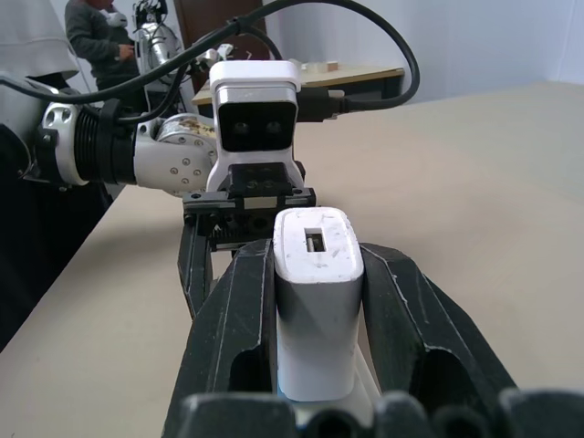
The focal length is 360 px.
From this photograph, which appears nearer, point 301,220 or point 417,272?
point 417,272

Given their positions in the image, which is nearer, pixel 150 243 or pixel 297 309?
pixel 297 309

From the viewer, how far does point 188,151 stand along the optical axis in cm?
26.8

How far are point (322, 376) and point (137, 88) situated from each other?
0.19m

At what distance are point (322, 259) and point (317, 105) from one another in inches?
5.08

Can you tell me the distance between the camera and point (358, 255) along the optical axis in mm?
91

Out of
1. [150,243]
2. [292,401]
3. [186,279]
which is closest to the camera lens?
[292,401]

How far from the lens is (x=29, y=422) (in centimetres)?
16.0

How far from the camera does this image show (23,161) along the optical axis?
253 mm

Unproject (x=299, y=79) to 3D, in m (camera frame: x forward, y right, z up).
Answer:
(0.177, 0.006, 0.068)

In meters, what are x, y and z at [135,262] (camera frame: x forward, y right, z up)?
(0.286, -0.121, -0.035)

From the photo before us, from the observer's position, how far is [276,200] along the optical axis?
0.19 m

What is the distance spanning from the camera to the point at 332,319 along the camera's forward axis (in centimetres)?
9.1

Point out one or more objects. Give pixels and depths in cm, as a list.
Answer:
- white charger (317, 292): 8.5 cm

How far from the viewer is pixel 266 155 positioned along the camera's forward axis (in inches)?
8.01

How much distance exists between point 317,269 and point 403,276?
0.02m

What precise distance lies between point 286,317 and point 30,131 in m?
0.25

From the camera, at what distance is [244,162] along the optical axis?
0.675ft
